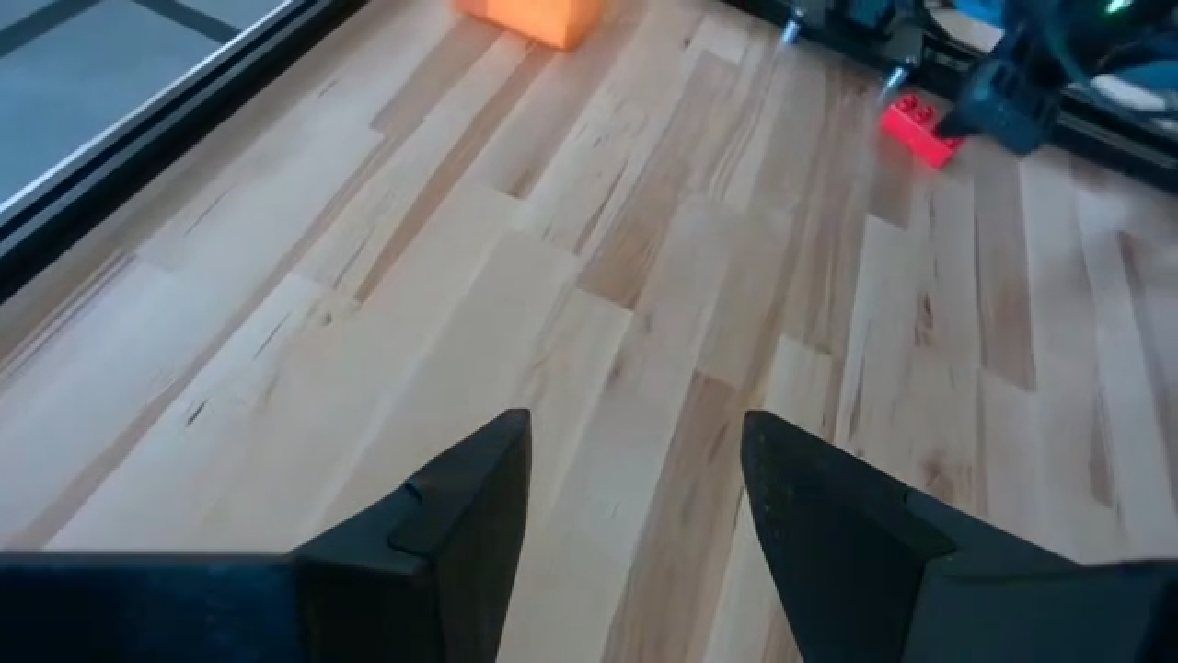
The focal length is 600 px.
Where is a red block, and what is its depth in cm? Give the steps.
Location: (910, 116)
Opposite edges: (889, 105), (953, 153)
Apparent span = √((953 - 889)² + (153 - 105)²) = 80 px
Actual span ≈ 6.4 cm
Distance = focal length · actual span / apparent span = 600 · 6.4 / 80 = 48.0 cm
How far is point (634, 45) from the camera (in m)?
0.49
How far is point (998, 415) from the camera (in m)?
0.37
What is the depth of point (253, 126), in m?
0.36
